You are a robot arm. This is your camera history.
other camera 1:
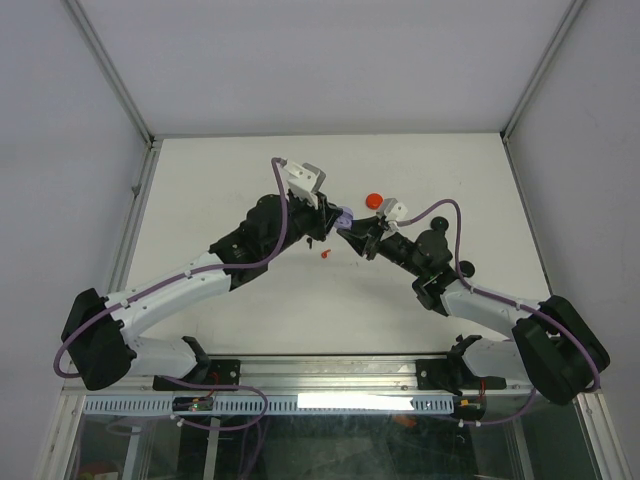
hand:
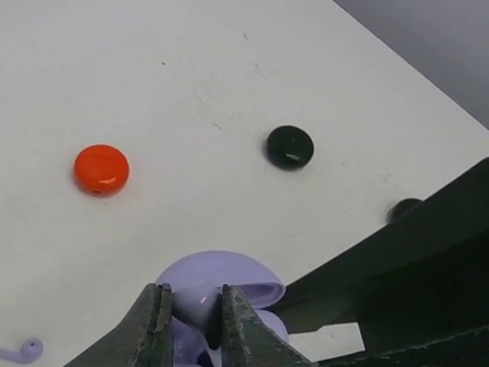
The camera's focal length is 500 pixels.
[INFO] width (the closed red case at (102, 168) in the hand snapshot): 48 millimetres
